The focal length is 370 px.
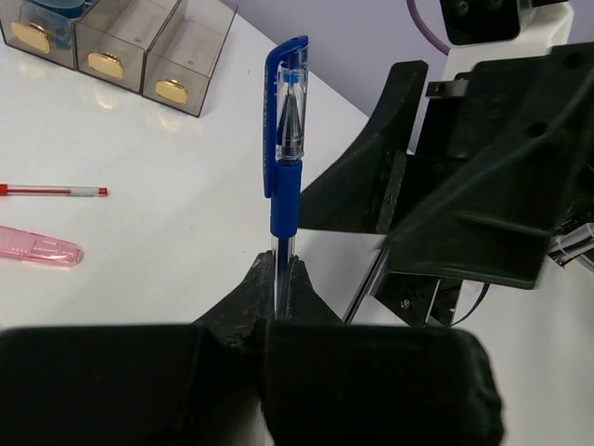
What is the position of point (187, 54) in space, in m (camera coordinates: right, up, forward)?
(-0.168, 0.265, 0.557)

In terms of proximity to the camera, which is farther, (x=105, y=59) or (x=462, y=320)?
(x=462, y=320)

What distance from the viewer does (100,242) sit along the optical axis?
13.81 inches

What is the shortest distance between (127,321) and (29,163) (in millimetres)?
193

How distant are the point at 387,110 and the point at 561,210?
0.320ft

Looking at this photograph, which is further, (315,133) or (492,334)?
(315,133)

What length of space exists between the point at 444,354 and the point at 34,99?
1.655 feet

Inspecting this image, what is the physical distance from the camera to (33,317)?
296 mm

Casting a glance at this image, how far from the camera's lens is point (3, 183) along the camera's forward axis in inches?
13.42

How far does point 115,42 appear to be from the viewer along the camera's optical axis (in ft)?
1.362

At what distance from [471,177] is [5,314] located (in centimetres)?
34.8

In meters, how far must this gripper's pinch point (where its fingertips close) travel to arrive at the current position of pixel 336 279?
0.307

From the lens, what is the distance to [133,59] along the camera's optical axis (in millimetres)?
428

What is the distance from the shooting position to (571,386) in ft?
1.717

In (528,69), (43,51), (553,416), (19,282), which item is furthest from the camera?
(553,416)

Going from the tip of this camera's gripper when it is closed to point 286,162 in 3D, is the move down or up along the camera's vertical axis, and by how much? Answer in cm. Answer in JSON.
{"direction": "up", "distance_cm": 3.7}

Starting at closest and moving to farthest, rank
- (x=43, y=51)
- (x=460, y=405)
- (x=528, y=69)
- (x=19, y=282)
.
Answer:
(x=460, y=405), (x=528, y=69), (x=19, y=282), (x=43, y=51)

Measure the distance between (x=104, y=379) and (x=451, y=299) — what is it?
0.546 m

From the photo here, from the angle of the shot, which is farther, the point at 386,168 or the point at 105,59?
the point at 105,59

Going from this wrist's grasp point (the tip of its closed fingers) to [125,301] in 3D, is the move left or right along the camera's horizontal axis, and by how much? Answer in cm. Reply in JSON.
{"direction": "left", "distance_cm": 15.1}

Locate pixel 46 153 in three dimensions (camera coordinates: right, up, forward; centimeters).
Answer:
(-26.0, 7.5, 37.5)

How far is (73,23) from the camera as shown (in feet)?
1.341

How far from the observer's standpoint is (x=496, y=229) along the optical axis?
5.76 inches

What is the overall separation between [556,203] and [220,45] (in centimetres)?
57.4

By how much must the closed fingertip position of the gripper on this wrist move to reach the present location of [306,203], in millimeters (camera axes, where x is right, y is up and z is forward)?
(11, 27, 23)

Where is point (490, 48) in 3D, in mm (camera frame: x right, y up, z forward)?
(107, 98, 199)

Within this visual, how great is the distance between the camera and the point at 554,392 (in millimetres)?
504
